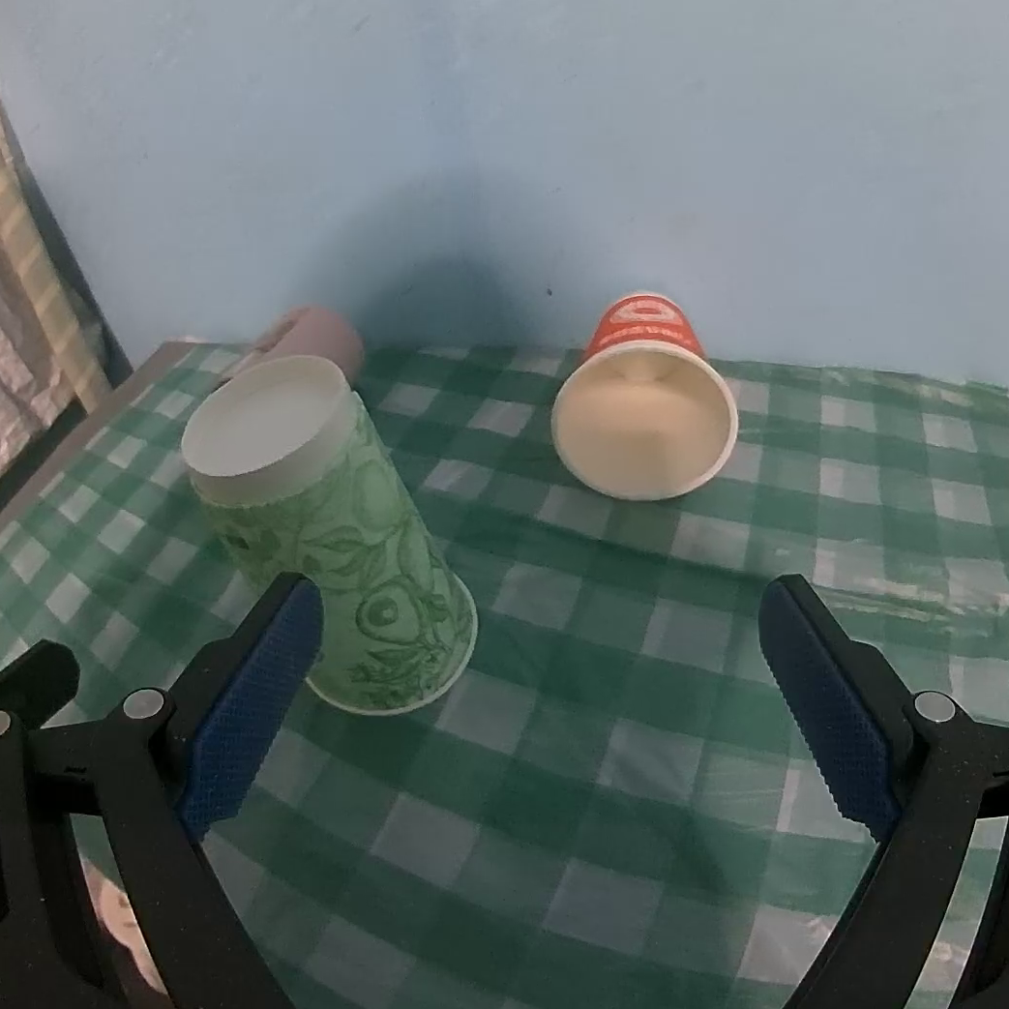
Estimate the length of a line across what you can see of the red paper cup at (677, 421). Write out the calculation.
True size: about 8.6 cm
Opposite edges: (578, 365), (732, 452)
Size in pixels = sqrt((732 - 578)^2 + (452 - 365)^2) = 177 px
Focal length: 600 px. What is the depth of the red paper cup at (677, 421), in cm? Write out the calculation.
Depth = focal length * true size / size in pixels = 600 * 8.6 / 177 = 29.2 cm
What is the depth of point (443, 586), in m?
0.23
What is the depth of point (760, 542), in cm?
27.3
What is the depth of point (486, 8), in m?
0.27
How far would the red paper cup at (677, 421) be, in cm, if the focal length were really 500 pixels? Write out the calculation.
Depth = focal length * true size / size in pixels = 500 * 8.6 / 177 = 24.3 cm
